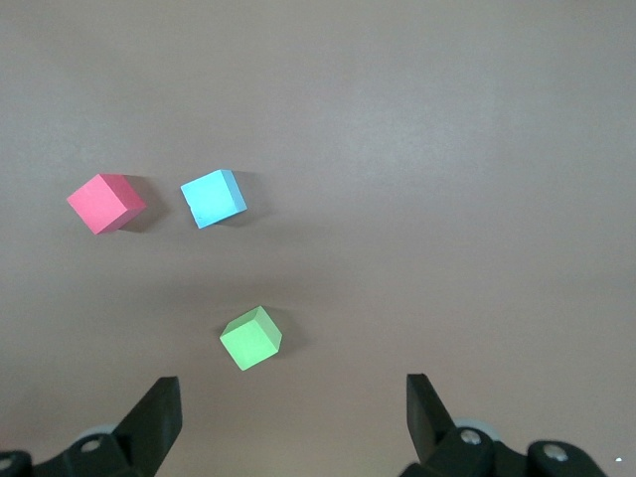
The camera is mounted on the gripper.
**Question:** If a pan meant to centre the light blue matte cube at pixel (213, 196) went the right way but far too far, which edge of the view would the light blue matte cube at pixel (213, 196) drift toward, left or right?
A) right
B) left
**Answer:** A)

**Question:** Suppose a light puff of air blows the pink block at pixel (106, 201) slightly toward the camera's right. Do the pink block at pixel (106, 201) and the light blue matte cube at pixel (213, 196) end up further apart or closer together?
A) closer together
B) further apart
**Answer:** A)

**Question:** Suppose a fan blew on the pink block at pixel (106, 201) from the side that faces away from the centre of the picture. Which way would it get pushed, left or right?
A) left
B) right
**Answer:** B)

